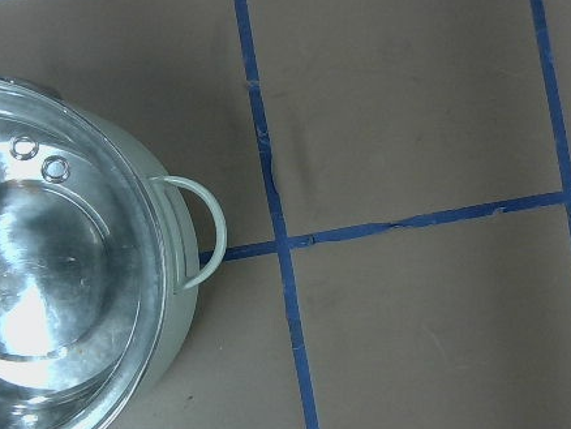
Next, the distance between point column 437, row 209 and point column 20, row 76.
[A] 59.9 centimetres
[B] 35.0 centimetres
B
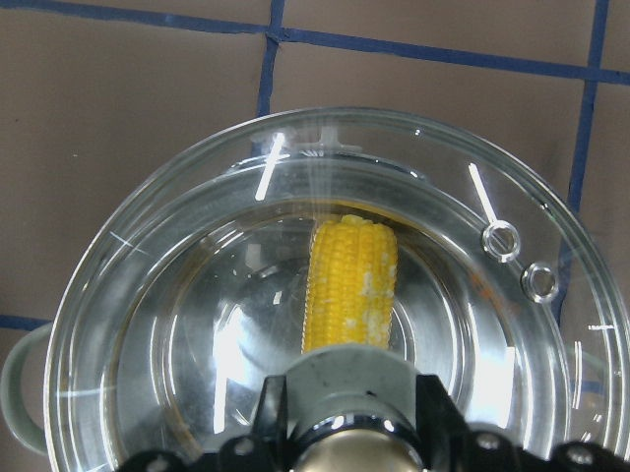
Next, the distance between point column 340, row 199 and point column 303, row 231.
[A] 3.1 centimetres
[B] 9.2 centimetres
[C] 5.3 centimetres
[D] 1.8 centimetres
C
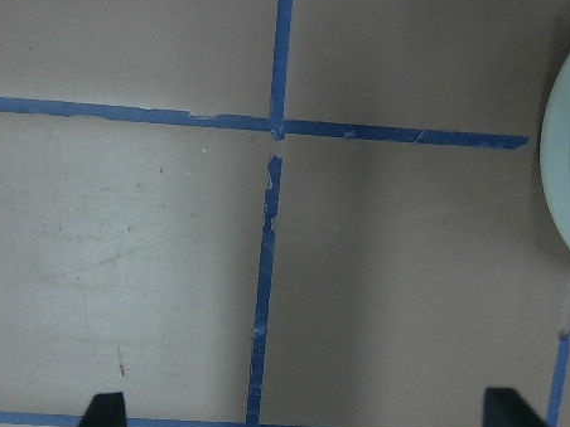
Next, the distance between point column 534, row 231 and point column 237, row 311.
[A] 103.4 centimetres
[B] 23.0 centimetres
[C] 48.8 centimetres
B
